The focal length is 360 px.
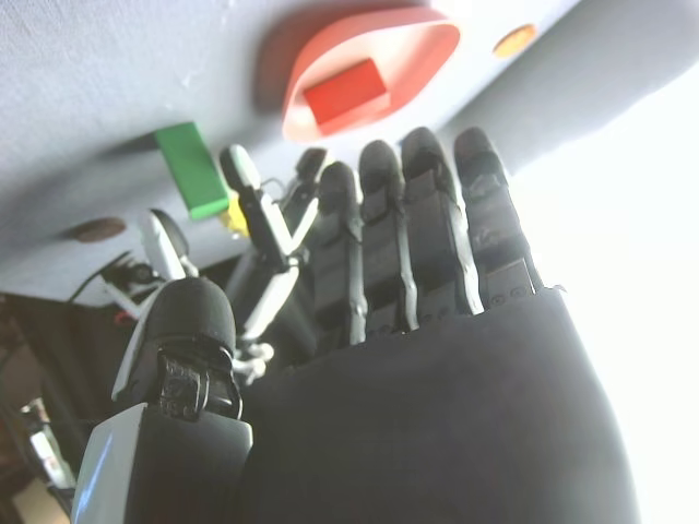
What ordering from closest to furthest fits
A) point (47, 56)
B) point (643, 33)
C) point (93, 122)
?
point (47, 56)
point (93, 122)
point (643, 33)

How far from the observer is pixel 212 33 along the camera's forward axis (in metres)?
0.180

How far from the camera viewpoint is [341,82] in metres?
0.267

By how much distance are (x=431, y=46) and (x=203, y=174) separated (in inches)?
7.56

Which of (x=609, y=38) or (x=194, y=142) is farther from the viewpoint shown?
(x=609, y=38)

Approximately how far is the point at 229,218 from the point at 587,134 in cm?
42.6

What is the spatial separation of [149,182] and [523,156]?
1.407 ft

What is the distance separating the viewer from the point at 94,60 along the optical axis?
16.3 centimetres

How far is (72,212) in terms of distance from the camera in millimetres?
290

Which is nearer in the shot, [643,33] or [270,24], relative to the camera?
[270,24]

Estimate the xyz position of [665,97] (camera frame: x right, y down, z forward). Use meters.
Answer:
(0.285, -0.177, 0.345)

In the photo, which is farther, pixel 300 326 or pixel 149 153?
pixel 300 326

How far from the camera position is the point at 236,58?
206 mm

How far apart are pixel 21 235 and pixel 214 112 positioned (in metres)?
0.195

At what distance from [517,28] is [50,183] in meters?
0.401

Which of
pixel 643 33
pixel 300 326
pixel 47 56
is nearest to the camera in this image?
pixel 47 56

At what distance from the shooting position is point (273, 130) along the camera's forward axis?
312mm

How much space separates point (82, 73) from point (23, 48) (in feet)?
0.087

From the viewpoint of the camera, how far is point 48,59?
15.1 centimetres

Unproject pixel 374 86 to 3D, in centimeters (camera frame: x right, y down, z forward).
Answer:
(0.0, -14.2, 26.6)

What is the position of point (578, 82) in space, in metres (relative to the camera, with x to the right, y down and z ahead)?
(0.219, -0.210, 0.383)

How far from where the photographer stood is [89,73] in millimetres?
169

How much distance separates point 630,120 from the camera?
0.373 metres
